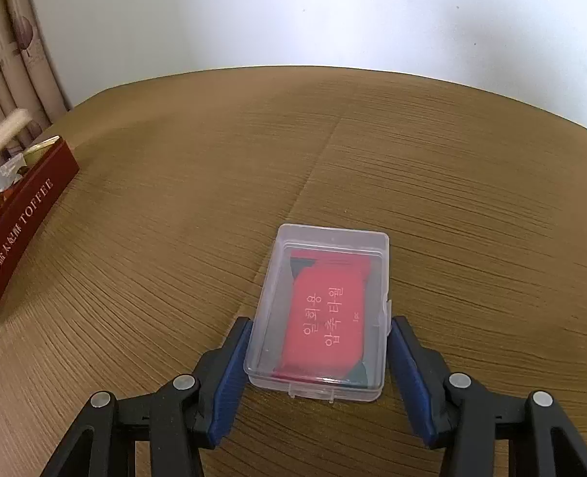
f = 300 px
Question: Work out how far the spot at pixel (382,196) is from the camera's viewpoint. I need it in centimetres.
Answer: about 17.0 cm

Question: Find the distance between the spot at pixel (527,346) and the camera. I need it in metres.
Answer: about 0.095 m

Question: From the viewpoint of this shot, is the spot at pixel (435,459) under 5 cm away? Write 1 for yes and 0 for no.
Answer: 0

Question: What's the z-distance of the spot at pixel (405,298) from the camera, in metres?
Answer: about 0.125 m

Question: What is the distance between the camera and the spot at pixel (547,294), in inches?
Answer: about 4.2 in

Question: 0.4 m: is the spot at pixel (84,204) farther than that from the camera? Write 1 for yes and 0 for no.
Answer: 0

